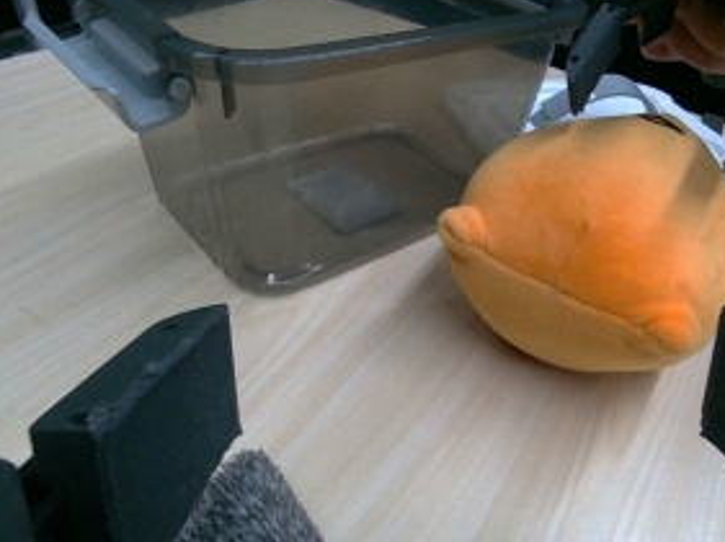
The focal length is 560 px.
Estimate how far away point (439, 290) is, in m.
0.31
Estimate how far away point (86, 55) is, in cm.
21.3
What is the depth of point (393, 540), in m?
0.20
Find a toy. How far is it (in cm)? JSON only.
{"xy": [592, 236], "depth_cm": 21.5}
